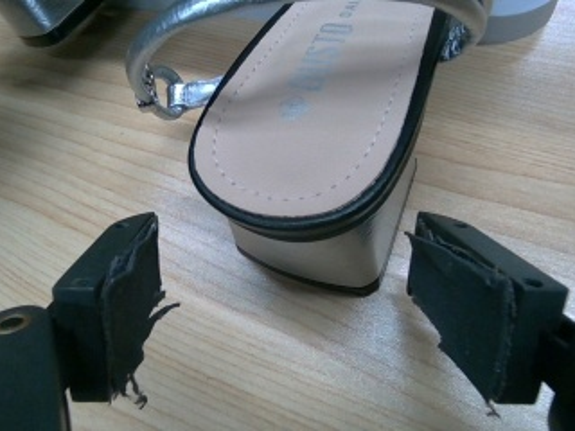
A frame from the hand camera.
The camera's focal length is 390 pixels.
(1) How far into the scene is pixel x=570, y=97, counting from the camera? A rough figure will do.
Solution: 0.14 m.
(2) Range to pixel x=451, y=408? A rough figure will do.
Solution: 0.11 m.
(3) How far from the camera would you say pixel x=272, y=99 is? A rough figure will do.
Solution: 0.10 m.
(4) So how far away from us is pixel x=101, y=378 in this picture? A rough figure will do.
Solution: 0.07 m.
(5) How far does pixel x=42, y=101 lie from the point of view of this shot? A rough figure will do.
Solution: 0.20 m.
